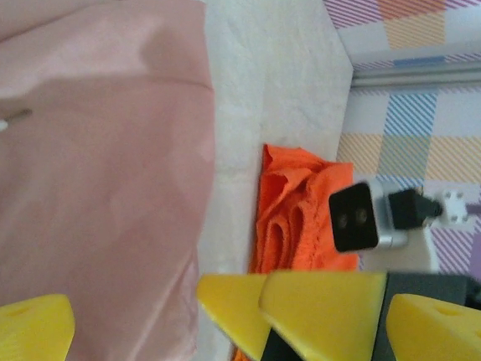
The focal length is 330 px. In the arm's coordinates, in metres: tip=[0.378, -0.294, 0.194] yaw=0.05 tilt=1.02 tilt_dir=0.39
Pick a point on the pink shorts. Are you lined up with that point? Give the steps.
Pink shorts: at (90, 171)
Going straight down, the gripper lands at: (4, 235)
Offset right in the picture ≈ 0.047 m
Offset up in the picture ≈ 0.029 m
Picture right, in the arm's axes = (cos(yaw), sin(yaw)) = (cos(0.05), sin(0.05)) = (0.999, 0.050)
Picture up, in the arm's axes = (-sin(yaw), cos(yaw)) = (-0.050, 0.999)
Move = offset right × picture right + offset up × picture up = 0.047 × (0.999, 0.050) + 0.029 × (-0.050, 0.999) = (0.046, 0.031) m
Goal = tip + move = (0.378, -0.294) + (0.046, 0.031) = (0.424, -0.263) m
Distance to move = √(0.046² + 0.031²) = 0.055 m
Lined up (within 0.02 m)? 0.055 ≥ 0.02, so no
